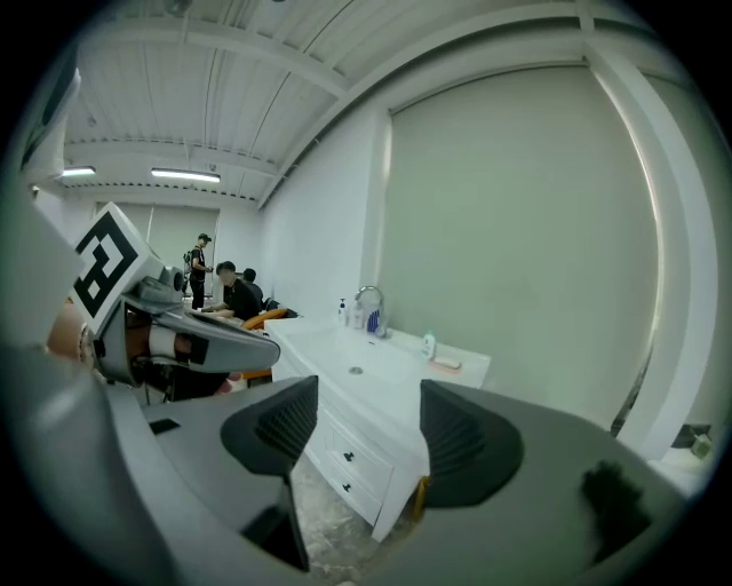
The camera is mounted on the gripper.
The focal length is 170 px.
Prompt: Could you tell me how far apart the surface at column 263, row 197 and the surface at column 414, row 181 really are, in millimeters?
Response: 3676 millimeters

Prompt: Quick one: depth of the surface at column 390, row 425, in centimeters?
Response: 29.6 centimeters

